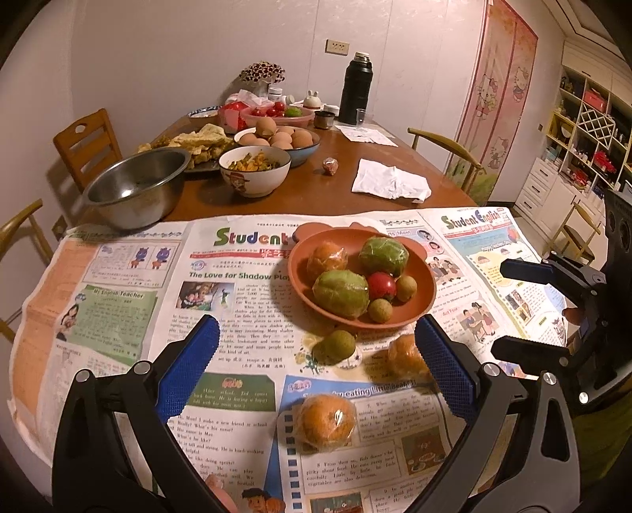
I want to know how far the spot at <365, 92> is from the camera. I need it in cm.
Roughly 74.8 cm.
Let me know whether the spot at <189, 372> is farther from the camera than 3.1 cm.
Yes.
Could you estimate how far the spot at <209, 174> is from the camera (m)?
Roughly 0.422 m.
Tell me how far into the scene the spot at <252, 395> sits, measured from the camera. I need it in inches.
Roughly 6.5 in.
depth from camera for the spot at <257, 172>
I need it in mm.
Roughly 317 mm.
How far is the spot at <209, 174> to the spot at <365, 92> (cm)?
Roughly 67.5 cm.
